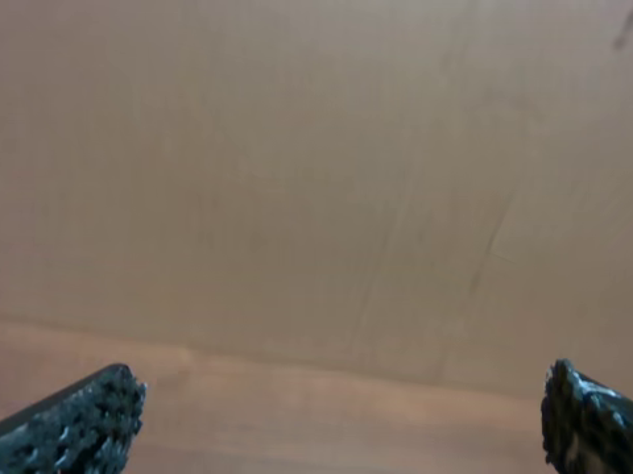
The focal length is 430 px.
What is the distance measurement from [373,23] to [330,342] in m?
0.430

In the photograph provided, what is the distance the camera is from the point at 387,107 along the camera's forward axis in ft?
1.646

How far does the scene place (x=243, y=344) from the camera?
0.638 m

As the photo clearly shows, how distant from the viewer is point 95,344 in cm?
60.8

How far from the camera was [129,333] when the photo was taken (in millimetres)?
633

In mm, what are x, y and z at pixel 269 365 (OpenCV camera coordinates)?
(-67, 188, 633)

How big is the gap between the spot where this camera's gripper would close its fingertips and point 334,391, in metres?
0.547

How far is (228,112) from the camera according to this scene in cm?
50.9

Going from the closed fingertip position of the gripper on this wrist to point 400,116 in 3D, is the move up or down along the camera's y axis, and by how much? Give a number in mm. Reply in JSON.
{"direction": "up", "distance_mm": 178}

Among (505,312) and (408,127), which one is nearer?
(408,127)

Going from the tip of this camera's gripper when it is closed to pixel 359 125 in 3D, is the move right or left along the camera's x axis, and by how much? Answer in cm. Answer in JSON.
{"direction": "right", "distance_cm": 4.6}

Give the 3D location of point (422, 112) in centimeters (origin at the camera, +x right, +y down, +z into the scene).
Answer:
(12.7, -14.9, 50.3)

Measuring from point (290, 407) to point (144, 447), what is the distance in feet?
0.582

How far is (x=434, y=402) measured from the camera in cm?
62.5

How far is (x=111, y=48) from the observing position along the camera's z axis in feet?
1.591

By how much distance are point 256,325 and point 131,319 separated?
0.575 ft

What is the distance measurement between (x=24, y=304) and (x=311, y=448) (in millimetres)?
439

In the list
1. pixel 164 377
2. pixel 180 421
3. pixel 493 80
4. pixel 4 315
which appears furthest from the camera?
pixel 4 315

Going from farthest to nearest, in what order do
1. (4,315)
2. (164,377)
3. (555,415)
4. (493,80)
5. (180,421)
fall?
1. (4,315)
2. (164,377)
3. (180,421)
4. (493,80)
5. (555,415)

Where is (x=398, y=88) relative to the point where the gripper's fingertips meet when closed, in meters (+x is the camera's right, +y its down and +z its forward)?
(0.090, -0.207, 0.398)

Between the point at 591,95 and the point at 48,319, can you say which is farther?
the point at 48,319

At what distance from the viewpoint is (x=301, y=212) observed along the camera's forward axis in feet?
1.826

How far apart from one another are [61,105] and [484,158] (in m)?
0.506

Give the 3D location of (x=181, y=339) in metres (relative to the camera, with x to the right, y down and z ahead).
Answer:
(-0.194, 0.148, 0.636)

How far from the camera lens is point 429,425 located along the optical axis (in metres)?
0.581

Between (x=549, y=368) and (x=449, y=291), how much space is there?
230 millimetres
